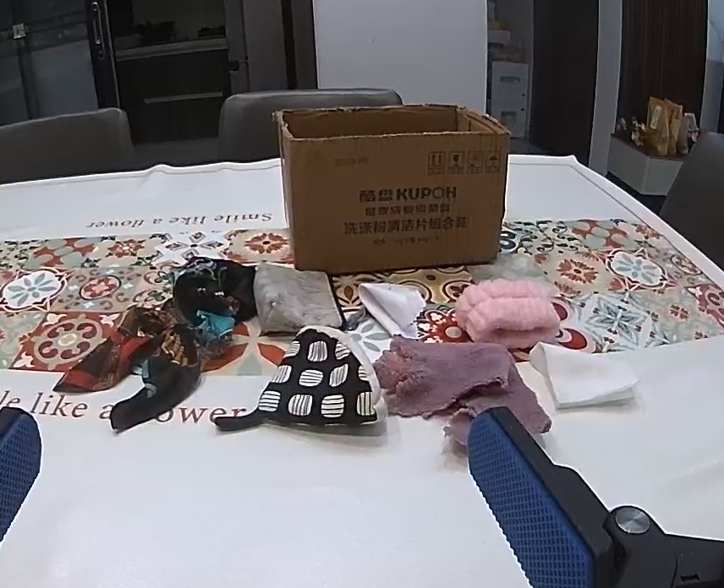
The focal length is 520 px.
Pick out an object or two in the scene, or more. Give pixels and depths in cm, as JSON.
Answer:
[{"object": "white table", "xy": [260, 535], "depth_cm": 29.1}, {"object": "folded white cloth", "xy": [586, 374], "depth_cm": 40.3}, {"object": "grey pouch", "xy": [296, 294], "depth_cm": 49.0}, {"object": "small white cloth", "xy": [393, 302], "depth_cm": 47.6}, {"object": "pink fluffy roll", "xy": [507, 311], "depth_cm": 43.4}, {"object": "black-and-white cloth", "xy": [320, 383], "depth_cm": 37.4}]

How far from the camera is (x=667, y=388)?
406mm

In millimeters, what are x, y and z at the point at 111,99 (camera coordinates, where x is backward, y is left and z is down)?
(-1625, 885, -709)

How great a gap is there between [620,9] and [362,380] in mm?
2901

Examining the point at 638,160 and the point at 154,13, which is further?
the point at 154,13

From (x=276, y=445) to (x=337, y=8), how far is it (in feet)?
5.024

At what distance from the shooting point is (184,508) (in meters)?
0.301

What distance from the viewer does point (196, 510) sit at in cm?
30.1

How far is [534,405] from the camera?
36.2 cm

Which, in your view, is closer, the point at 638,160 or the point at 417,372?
the point at 417,372

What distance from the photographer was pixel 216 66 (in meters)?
3.274

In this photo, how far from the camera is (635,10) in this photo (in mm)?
2230

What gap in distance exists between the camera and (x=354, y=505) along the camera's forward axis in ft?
1.036

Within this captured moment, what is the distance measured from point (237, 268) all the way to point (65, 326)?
187 millimetres

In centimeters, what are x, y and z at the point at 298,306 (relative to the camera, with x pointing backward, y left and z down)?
(-47.1, 5.7, 1.1)

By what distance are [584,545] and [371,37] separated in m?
1.724

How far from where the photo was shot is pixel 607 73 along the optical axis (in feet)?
8.475

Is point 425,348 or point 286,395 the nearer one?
point 286,395
